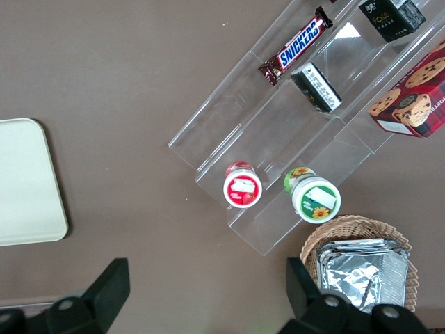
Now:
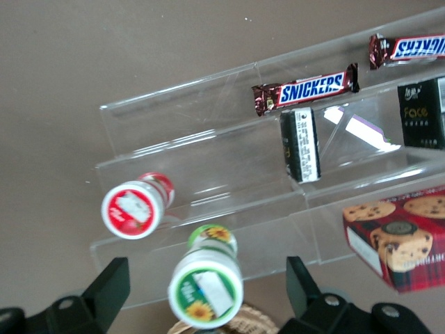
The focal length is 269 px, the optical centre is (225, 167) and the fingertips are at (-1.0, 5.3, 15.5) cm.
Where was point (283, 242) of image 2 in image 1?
[342, 154]
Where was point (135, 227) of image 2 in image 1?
[250, 196]
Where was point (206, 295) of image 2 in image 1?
[319, 201]
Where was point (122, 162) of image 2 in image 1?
[210, 169]
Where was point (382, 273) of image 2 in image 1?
[411, 133]
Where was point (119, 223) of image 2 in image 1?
[240, 200]
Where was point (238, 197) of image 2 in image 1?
[294, 146]
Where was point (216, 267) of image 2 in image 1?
[315, 184]
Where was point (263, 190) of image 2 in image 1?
[308, 131]
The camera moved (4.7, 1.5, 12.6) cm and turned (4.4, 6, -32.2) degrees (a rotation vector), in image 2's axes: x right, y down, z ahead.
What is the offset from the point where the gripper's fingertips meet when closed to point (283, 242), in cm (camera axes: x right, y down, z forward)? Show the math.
In image 1: (342, 154)
Lens distortion: small
Corrected for the turn = (342, 154) rotated by (-4.4, -6, 32.2) degrees = (296, 229)
Disparity in x = 296 - 283 = 13 px
Pixels from centre = 296 - 225 = 71 px
Depth = (focal length * move right - pixels from centre * move ahead) / disparity = (269 * 4.7 - 71 * 12.6) / 13 = (1264.3 - 894.6) / 13 = 369.7 / 13 = 28.4 cm
Right of the camera = (x - centre x) * depth / focal length = (283 - 225) * 28.4 / 269 = 6.1 cm
Down from the camera = (y - centre y) * depth / focal length = (242 - 167) * 28.4 / 269 = 7.9 cm
Offset = (right, down, depth) - fingertips = (6.1, 7.9, 28.4) - (-1.0, 5.3, 15.5) = (7.1, 2.6, 12.9) cm
Between the fingers? no
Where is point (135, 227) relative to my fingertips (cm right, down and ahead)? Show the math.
In image 1: (250, 196)
Lens distortion: small
Corrected for the turn = (250, 196) rotated by (-4.4, -6, 32.2) degrees = (198, 217)
Disparity in x = 198 - 135 = 63 px
Pixels from centre = 198 - 225 = -27 px
Depth = (focal length * move right - pixels from centre * move ahead) / disparity = (269 * 4.7 - (-27) * 12.6) / 63 = (1264.3 - (-340.2)) / 63 = 1604.5 / 63 = 25.5 cm
Right of the camera = (x - centre x) * depth / focal length = (135 - 225) * 25.5 / 269 = -8.5 cm
Down from the camera = (y - centre y) * depth / focal length = (227 - 167) * 25.5 / 269 = 5.7 cm
Offset = (right, down, depth) - fingertips = (-8.5, 5.7, 25.5) - (-1.0, 5.3, 15.5) = (-7.5, 0.4, 10.0) cm
Between the fingers? no
